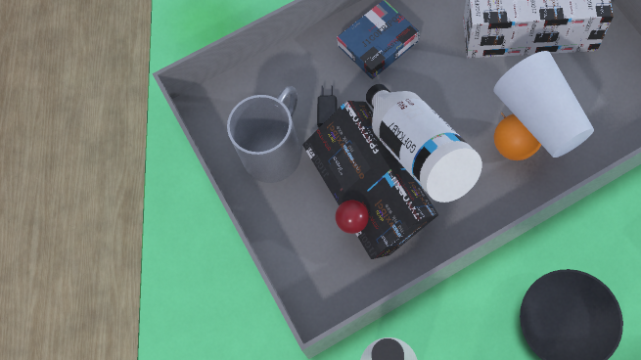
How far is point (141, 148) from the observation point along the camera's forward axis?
1.952 m

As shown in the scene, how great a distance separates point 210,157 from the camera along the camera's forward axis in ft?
3.521

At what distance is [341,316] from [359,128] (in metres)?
0.228

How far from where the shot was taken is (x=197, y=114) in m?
1.095

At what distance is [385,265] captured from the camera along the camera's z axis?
100.3 centimetres

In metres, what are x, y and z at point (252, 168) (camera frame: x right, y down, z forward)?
(-0.084, -0.014, 1.014)

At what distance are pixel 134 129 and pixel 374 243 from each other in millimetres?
1138

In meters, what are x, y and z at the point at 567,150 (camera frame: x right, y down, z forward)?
(0.293, -0.035, 0.956)

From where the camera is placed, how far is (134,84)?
2.011 m

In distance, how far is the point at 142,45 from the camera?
2.047 metres

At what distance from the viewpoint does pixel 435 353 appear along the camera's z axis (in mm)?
965

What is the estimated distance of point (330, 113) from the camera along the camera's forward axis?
1059 millimetres

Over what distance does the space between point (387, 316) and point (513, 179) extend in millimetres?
237

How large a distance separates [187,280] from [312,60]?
337mm

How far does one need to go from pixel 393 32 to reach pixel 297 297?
14.65 inches

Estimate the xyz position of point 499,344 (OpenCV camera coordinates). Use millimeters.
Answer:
(212, 195, 962)

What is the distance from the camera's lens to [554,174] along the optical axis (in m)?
1.023
